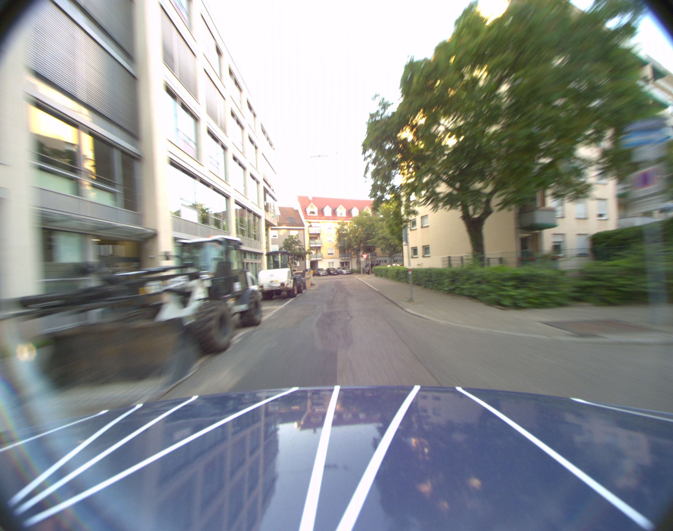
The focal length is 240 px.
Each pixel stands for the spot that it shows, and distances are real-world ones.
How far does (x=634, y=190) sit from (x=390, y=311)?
6.65 m

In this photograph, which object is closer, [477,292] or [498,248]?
[477,292]

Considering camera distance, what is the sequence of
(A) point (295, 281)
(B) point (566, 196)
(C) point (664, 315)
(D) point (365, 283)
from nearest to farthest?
(C) point (664, 315), (B) point (566, 196), (A) point (295, 281), (D) point (365, 283)

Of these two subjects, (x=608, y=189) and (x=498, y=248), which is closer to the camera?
(x=498, y=248)

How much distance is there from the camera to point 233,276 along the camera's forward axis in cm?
602

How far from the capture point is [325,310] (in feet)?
30.4

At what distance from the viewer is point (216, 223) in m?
16.4

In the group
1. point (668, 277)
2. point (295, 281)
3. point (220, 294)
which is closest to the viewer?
point (220, 294)

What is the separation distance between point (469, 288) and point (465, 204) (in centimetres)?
354

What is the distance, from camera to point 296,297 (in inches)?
512

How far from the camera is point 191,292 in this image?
5078mm

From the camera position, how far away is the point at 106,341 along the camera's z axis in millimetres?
3227

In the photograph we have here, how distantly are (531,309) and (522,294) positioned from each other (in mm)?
481

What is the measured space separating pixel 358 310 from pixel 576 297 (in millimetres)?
6959

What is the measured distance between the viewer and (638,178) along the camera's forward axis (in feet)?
16.9

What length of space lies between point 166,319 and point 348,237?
44014 millimetres

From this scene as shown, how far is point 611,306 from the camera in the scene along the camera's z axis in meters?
6.89

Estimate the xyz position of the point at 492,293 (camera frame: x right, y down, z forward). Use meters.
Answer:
(4.99, 0.80, 7.60)

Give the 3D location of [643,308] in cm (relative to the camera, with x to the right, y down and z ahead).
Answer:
(875, 116, 678)

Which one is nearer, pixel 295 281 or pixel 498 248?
pixel 295 281

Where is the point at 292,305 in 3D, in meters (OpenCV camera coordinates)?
(-2.09, 1.73, 11.00)

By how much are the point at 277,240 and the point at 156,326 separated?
44227 mm

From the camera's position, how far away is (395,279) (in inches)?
812
